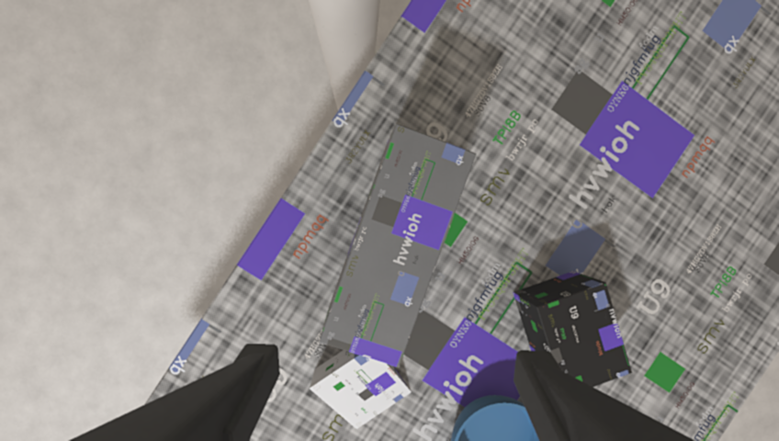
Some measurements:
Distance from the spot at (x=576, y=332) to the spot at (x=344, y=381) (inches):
8 inches
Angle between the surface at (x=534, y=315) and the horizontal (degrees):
90 deg
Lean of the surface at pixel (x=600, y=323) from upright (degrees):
90 deg
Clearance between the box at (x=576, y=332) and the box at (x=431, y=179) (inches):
4 inches
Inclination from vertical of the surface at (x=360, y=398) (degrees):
63 deg
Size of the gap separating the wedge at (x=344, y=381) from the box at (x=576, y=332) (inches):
5 inches
